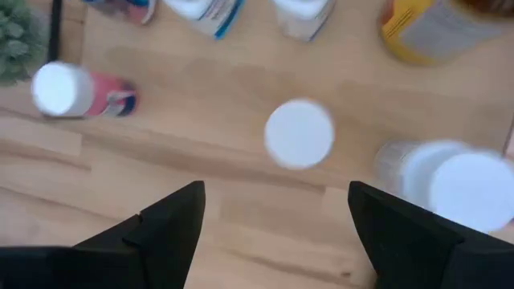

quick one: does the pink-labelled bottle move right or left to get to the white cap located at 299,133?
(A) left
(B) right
B
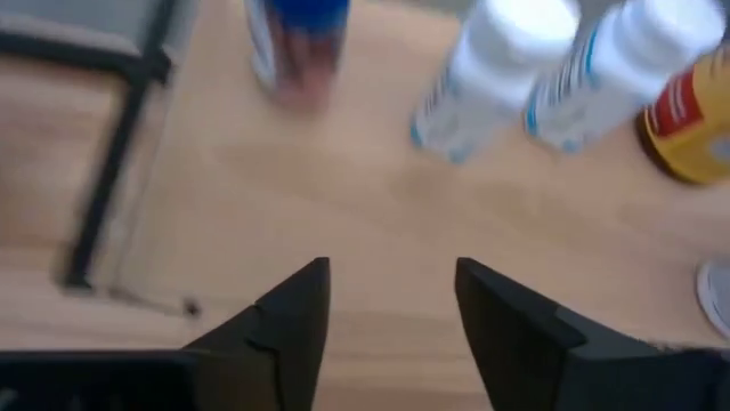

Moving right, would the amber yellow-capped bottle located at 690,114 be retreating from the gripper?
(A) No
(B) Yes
B
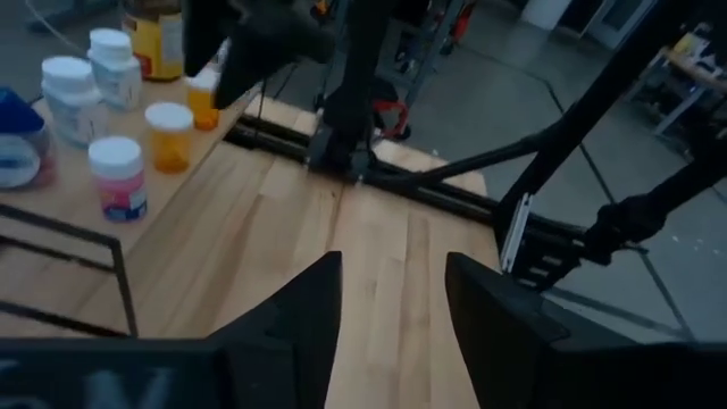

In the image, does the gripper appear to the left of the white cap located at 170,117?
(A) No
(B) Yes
A
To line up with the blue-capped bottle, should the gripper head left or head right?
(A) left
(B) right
A
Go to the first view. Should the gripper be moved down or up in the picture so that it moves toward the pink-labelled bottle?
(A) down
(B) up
B
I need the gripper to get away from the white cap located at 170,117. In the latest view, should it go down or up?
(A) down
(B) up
A
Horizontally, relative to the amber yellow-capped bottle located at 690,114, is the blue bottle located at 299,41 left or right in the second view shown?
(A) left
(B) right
A
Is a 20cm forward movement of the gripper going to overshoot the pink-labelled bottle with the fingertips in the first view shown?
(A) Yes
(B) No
A
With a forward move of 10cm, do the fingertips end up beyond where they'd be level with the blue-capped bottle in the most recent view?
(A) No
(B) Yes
A
